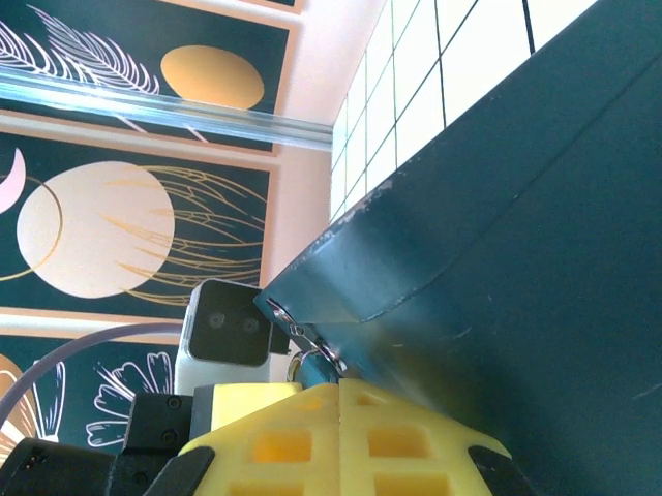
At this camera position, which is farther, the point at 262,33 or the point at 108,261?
the point at 108,261

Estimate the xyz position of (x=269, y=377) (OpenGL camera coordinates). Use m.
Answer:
(-0.032, -0.066, -0.215)

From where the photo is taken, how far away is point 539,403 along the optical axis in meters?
0.068

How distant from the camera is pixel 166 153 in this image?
0.774 meters

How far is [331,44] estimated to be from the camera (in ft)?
2.108

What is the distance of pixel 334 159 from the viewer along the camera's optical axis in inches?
29.00

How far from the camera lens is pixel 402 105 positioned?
1.405 feet

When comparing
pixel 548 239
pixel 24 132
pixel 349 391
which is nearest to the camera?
pixel 548 239

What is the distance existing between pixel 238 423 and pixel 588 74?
0.254ft

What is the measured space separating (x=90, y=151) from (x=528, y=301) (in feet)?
2.777

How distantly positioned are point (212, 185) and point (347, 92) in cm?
30.3

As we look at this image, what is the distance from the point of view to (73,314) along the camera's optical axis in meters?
0.660

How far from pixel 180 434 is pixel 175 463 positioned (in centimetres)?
12.8

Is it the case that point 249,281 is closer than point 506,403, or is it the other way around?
point 506,403

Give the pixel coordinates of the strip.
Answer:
(301, 333)

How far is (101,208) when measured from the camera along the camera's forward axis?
2.354 feet

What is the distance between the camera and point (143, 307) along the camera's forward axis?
0.688m

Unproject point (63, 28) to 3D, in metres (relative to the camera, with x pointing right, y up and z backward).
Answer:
(-0.418, 0.351, -0.633)

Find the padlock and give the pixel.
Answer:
(313, 366)
